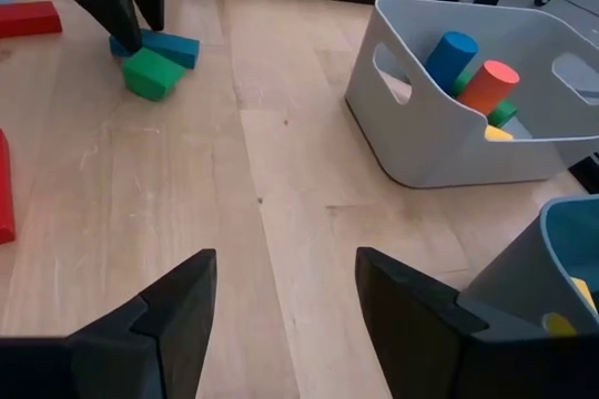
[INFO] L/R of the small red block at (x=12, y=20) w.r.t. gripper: left
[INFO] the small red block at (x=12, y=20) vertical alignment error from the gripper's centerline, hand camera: up by 92 mm
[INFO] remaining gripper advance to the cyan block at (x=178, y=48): 234 mm
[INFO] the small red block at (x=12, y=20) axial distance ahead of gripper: 222 mm
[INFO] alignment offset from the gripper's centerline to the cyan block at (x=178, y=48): left by 72 mm, up by 71 mm
